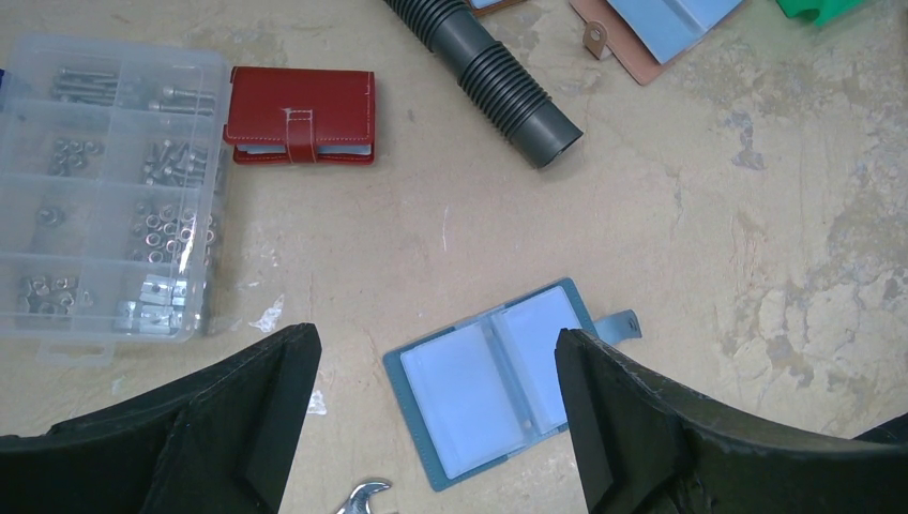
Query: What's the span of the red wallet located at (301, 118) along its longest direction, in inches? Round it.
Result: 4
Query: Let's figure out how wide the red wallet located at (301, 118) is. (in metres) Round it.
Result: 0.07
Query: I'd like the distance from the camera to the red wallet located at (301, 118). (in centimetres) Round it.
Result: 33
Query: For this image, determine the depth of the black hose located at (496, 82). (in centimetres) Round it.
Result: 35
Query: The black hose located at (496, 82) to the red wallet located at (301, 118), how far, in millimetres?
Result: 146
